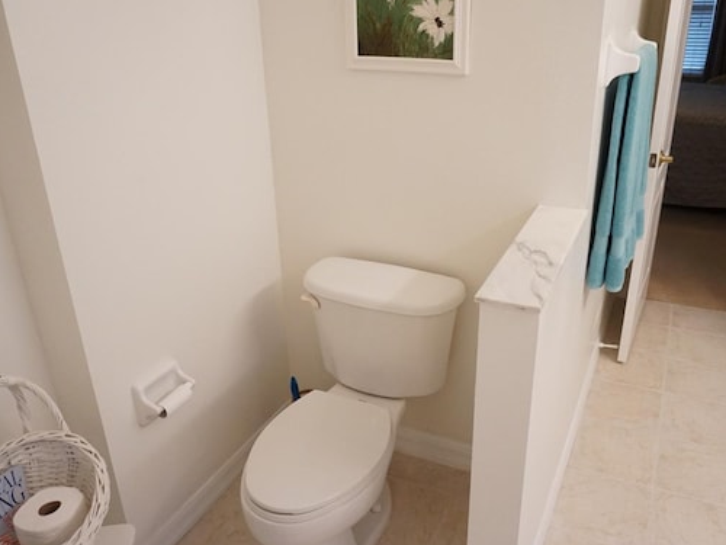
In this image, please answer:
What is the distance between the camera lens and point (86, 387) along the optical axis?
1.51 meters

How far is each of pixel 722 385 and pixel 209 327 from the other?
1.95 meters

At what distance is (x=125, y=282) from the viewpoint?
1.54m

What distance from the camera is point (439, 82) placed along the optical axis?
5.46ft

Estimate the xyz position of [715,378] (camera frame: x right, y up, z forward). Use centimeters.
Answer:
(139, -42, 249)

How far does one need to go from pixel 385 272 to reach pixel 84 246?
0.79 m

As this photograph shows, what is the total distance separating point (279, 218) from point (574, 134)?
952mm

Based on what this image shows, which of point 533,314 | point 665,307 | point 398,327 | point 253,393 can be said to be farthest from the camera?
point 665,307

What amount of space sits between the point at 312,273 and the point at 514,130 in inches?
26.8

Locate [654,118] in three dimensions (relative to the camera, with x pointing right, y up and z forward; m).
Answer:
(1.01, 0.53, 2.18)

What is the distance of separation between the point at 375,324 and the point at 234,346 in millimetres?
490

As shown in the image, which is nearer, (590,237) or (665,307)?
(590,237)

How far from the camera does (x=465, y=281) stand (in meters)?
1.85

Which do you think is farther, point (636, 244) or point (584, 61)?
point (636, 244)

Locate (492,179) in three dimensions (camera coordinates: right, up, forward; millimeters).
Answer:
(346, 247, 1694)

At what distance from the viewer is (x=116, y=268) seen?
151cm

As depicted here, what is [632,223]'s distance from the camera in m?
1.89

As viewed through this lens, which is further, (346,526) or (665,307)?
(665,307)

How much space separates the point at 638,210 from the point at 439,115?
2.64ft

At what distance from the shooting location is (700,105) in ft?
14.0

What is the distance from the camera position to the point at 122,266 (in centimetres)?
152

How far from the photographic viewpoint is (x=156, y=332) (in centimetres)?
166

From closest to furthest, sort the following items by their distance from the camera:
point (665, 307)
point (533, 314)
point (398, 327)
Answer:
point (533, 314), point (398, 327), point (665, 307)
